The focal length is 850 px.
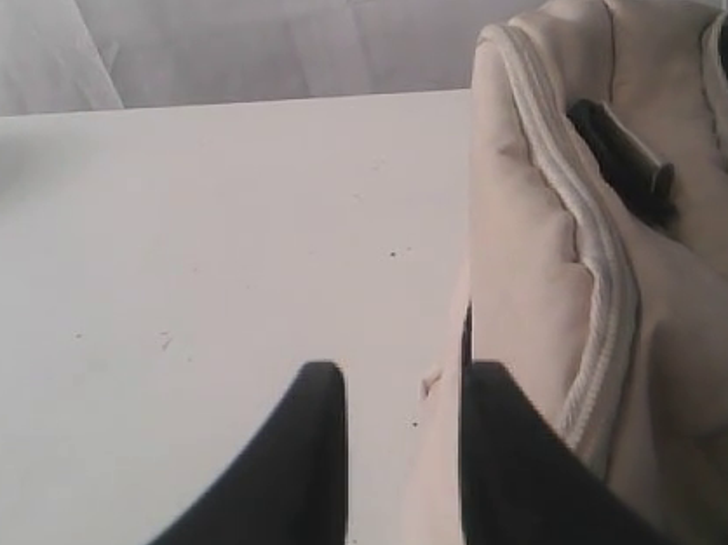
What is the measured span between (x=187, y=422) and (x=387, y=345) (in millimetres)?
115

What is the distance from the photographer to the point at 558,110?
257 millimetres

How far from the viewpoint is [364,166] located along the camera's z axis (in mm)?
643

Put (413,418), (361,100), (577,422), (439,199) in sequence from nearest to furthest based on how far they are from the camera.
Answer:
(577,422) → (413,418) → (439,199) → (361,100)

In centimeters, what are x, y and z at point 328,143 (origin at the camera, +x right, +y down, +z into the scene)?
(-2.9, -10.3, 67.8)

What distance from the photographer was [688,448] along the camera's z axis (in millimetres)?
218

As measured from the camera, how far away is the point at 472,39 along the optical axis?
0.735 m

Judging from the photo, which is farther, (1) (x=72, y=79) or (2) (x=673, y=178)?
(1) (x=72, y=79)

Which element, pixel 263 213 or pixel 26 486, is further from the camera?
pixel 263 213

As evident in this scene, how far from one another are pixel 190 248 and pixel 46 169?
201 millimetres

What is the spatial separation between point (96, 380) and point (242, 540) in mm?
453

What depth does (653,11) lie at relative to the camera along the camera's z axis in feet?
1.033

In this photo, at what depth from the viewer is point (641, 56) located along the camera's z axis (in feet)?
1.011

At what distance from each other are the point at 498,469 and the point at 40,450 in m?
0.422

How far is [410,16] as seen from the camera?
0.729 meters

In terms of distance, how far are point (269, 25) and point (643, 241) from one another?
598mm

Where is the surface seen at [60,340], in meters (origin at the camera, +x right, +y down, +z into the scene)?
(-0.186, 0.041, 0.541)

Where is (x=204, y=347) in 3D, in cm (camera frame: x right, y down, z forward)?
(-9.3, 4.3, 51.4)

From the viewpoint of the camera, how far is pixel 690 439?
21.6cm

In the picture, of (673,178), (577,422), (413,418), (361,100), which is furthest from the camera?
(361,100)

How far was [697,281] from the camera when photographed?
0.220 meters

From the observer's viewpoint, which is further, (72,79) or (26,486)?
(72,79)

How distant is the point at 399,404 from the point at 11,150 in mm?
480
